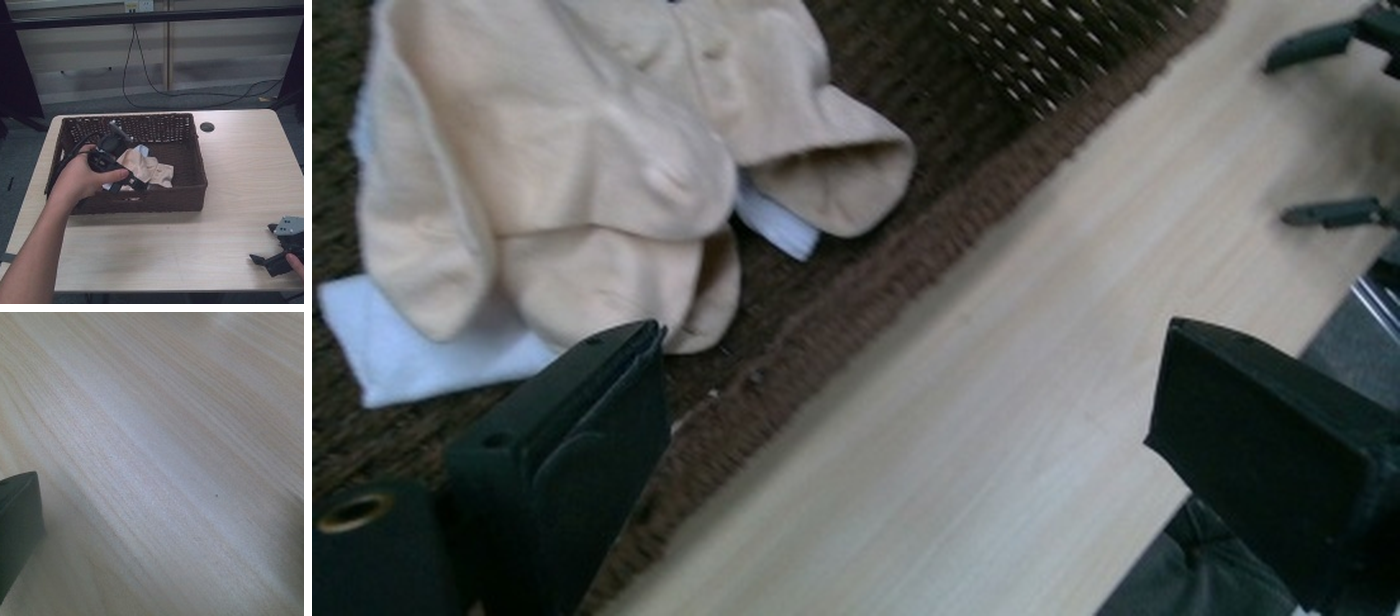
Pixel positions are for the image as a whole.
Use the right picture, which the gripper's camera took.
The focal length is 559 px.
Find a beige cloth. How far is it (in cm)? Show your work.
Pixel: (583, 164)
Opposite edges: (362, 177), (911, 177)
Size in pixels = 911 − 362 = 549 px
Physical size ≈ 19.5 cm
Depth = focal length × physical size ÷ size in pixels = 559 × 19.5 ÷ 549 = 19.9 cm
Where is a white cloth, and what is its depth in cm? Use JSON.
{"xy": [403, 353], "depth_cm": 20.1}
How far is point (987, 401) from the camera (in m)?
0.272
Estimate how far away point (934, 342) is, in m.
0.268
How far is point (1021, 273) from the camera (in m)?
0.284
